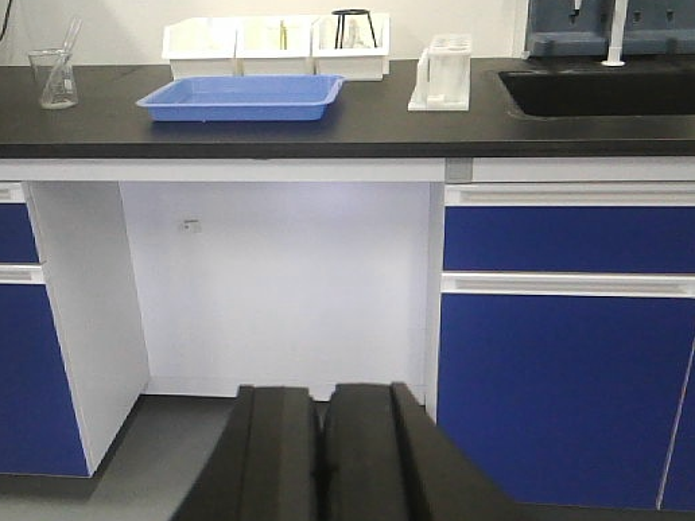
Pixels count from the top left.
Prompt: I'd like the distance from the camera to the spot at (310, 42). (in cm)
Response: 136.2 cm

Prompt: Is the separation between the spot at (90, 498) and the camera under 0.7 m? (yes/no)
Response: no

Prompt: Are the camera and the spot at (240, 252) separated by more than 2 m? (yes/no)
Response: no

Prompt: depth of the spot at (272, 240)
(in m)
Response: 1.451 m

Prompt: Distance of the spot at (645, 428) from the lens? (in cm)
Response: 113.6 cm

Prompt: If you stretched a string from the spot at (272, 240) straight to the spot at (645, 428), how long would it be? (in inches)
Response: 31.3 in

